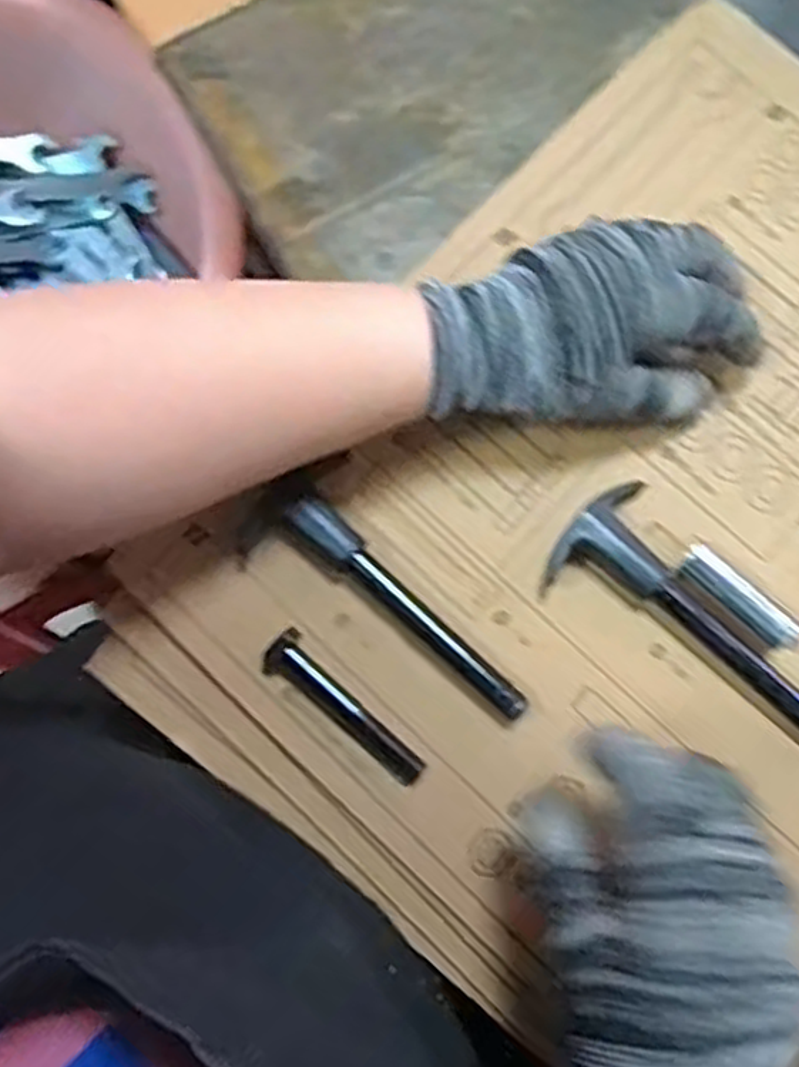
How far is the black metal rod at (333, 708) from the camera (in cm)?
35.5
